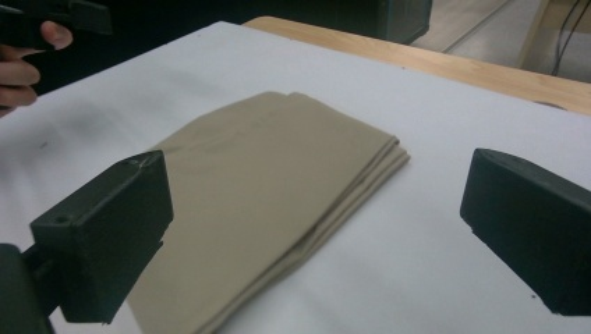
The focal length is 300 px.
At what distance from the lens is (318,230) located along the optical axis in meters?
0.22

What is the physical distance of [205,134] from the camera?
0.33 m

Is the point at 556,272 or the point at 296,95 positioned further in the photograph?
the point at 296,95

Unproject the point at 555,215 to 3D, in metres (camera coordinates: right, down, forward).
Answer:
(0.055, 0.010, 0.063)

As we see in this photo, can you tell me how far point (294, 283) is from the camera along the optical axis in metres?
0.20

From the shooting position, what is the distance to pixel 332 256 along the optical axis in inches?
8.18

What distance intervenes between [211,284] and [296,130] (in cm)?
16.9

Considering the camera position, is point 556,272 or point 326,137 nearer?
point 556,272

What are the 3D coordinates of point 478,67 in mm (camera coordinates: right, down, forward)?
(244, -132, 400)

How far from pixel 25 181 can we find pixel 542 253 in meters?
0.41

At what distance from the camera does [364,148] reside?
27.9 centimetres

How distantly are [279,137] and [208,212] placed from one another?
0.344 feet

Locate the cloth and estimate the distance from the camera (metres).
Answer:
(272, 188), 0.256 metres

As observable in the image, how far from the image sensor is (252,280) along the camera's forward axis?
0.659 ft

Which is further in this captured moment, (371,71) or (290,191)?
(371,71)

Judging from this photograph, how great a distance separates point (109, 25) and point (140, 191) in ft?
0.96

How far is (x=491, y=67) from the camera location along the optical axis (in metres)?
0.40

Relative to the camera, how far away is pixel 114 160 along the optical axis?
1.035ft
